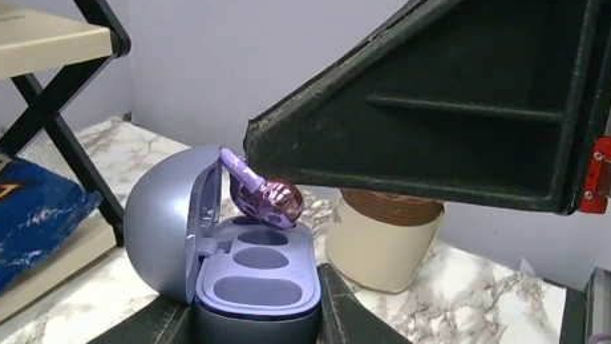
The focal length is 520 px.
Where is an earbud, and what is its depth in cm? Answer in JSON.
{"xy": [270, 202], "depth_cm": 13.4}
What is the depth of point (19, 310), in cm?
46.4
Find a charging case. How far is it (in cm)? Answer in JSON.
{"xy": [246, 275], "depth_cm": 11.3}
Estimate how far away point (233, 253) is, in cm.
12.4
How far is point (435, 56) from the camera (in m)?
0.13
